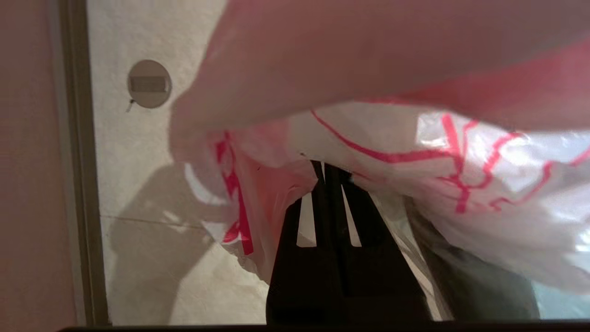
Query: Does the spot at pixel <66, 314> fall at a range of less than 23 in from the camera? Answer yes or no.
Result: Yes.
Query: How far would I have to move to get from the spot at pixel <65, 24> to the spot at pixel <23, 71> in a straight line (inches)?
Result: My estimate is 3.1 in.
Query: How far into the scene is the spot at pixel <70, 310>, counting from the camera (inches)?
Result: It's 15.7 in away.
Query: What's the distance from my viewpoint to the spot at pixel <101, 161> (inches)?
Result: Maybe 16.2 in.
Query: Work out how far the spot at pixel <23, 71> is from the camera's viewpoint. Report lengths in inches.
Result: 12.3 in from the camera.
